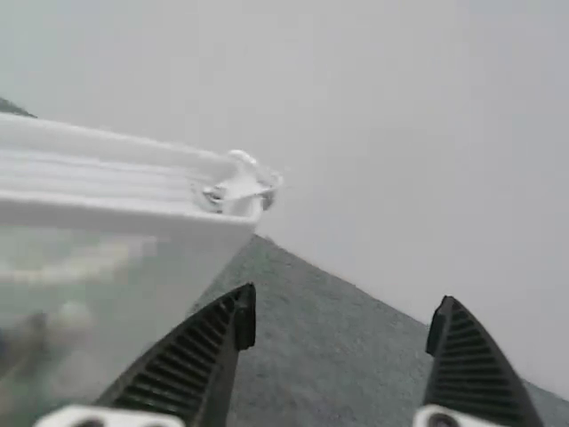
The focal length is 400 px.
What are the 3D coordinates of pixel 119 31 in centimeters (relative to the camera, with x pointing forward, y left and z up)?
(40.0, 17.2, 18.1)

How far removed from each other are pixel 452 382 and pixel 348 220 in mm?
379

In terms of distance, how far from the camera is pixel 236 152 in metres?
0.44

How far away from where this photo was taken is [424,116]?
401mm

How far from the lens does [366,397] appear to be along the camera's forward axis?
36.3 cm

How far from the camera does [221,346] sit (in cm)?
10.8

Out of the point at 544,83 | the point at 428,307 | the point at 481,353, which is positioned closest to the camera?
the point at 481,353

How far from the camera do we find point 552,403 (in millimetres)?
467

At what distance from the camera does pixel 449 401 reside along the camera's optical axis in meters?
0.08

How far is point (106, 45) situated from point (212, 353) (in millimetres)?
403

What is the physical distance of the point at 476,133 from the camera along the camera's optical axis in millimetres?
401

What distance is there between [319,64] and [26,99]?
0.32 m

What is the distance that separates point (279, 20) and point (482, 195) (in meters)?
0.27

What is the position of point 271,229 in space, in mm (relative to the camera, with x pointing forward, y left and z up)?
(477, 25, -19)

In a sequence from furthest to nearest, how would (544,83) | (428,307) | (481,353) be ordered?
(428,307)
(544,83)
(481,353)

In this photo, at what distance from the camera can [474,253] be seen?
0.45m

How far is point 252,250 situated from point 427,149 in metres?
0.22

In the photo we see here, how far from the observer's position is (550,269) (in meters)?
0.45

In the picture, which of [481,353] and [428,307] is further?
[428,307]

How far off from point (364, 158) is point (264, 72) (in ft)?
0.45

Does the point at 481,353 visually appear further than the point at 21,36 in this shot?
No

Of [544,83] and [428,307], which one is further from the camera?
[428,307]

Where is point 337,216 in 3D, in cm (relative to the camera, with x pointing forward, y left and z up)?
(45.7, -5.1, -0.3)
